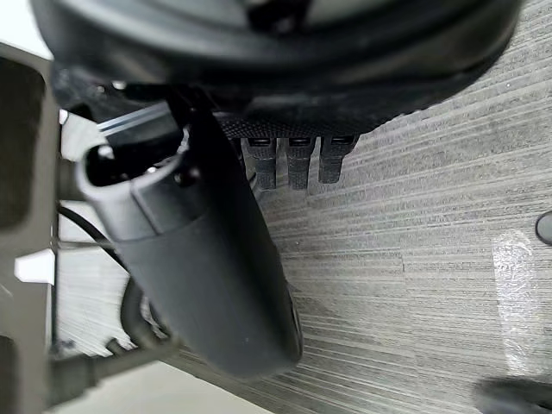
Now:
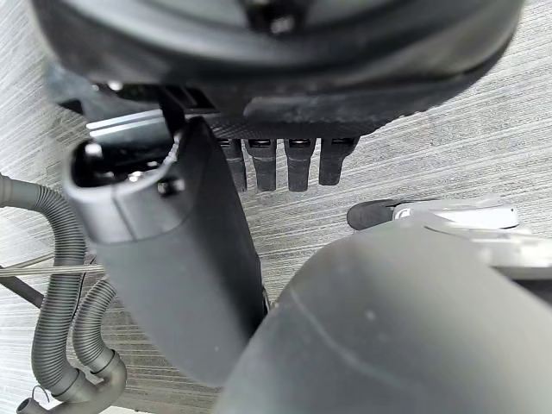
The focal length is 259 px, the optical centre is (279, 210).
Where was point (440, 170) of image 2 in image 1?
[501, 179]
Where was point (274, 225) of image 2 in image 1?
[321, 227]
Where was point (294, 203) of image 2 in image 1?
[341, 208]
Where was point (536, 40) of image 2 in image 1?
out of view
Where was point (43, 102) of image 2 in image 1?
hidden
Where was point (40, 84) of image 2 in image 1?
hidden
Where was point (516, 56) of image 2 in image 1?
out of view
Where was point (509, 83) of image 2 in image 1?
out of view
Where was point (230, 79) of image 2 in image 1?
on the gripper
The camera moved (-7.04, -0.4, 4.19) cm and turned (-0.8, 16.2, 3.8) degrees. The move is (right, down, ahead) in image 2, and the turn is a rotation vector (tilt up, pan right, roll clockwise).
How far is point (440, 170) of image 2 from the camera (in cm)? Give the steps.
In image 1: (501, 179)
Lens distortion: small
With the camera's turn undone = (501, 179) rotated by (0.8, -16.2, -3.8) degrees = (395, 171)
Disparity in x = 395 - 440 = -45 px
Pixels from centre = 395 - 279 = 116 px
Depth = (focal length · move right - pixels from centre · move ahead) / disparity = (259 · (-7.04) - 116 · 4.19) / (-45) = (-1823.36 - 486.04) / (-45) = -2309.4 / (-45) = 51.3 cm
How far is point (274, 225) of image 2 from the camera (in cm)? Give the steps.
In image 1: (321, 227)
Lens distortion: small
With the camera's turn undone = (321, 227) rotated by (0.8, -16.2, -3.8) degrees = (248, 223)
Disparity in x = 248 - 274 = -26 px
Pixels from centre = 248 - 279 = -31 px
Depth = (focal length · move right - pixels from centre · move ahead) / disparity = (259 · (-7.04) - (-31) · 4.19) / (-26) = (-1823.36 - (-129.89)) / (-26) = -1693.47 / (-26) = 65.1 cm
